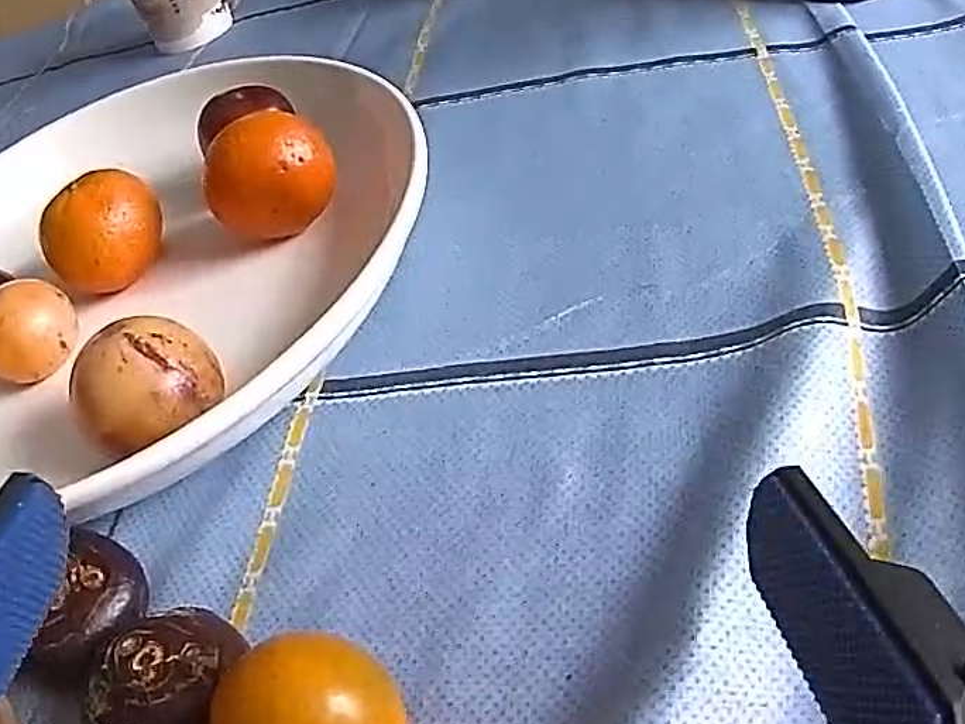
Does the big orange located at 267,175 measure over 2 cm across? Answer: yep
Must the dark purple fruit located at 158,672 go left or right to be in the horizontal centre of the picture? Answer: right
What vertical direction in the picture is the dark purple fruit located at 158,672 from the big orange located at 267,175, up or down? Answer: down
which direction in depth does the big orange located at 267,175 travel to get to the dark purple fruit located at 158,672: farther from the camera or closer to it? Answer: closer
